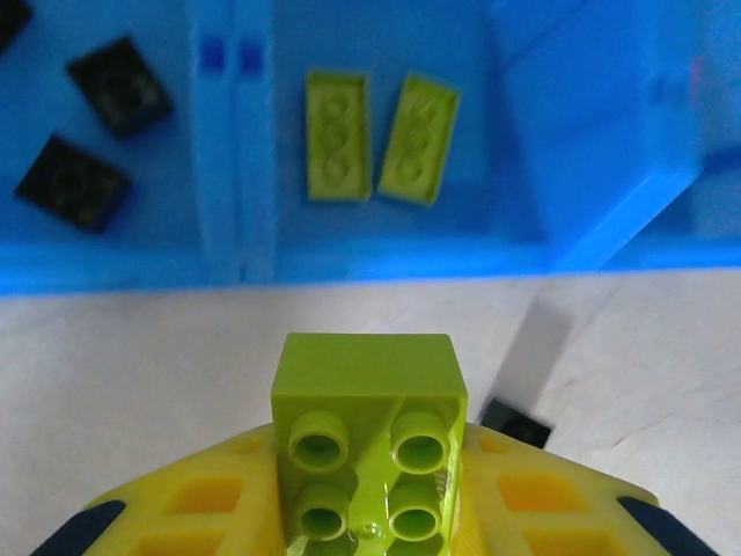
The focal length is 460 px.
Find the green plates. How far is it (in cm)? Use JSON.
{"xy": [338, 133], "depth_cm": 23.3}
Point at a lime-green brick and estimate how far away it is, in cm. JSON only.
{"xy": [368, 440], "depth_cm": 7.6}
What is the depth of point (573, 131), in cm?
20.5
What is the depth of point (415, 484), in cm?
7.9
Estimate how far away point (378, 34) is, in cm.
24.8
